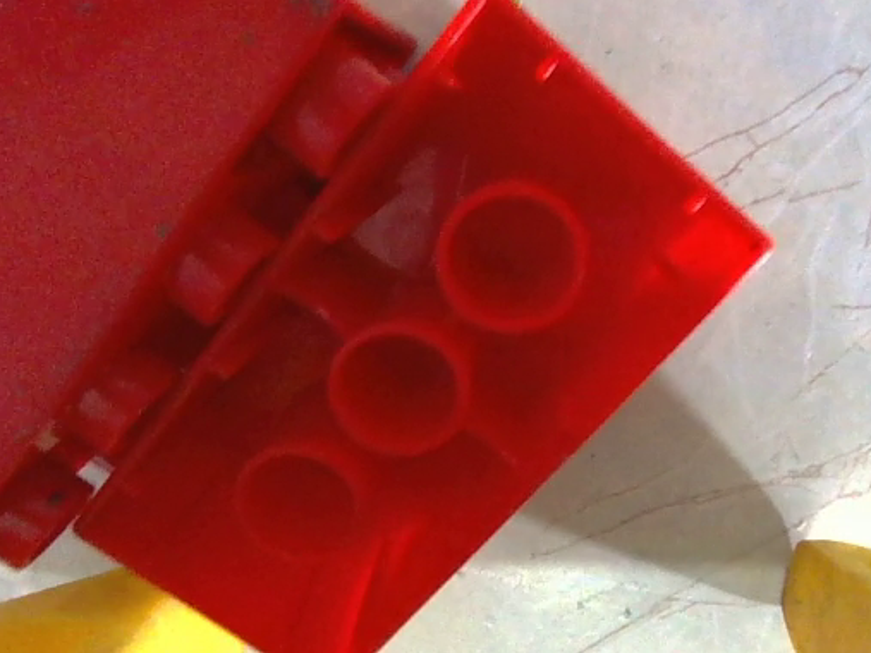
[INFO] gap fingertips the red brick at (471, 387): 43 mm
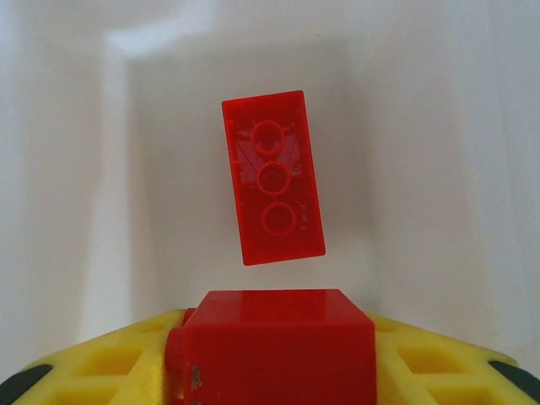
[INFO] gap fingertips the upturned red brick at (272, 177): 56 mm
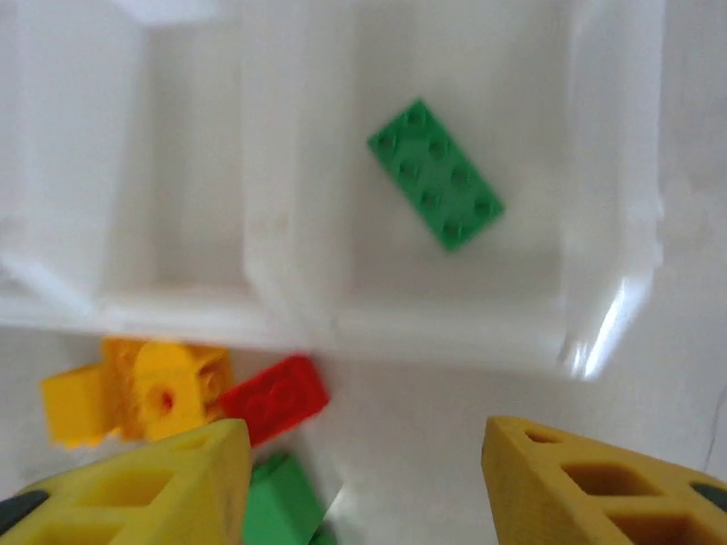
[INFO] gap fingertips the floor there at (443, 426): 144 mm
